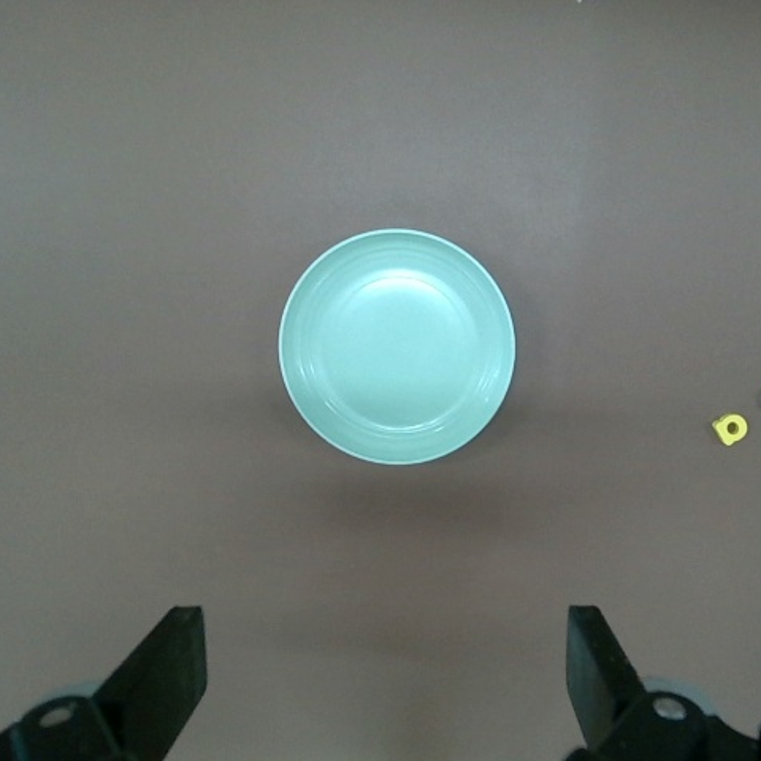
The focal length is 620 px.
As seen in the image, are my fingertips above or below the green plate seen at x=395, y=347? Below.
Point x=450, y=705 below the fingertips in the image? Yes.
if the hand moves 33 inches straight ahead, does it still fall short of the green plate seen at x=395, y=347 No.
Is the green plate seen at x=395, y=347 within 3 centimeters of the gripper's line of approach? No.
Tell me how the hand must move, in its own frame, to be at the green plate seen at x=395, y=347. Left: 0.7 inches, up: 2.5 inches, forward: 14.8 inches.
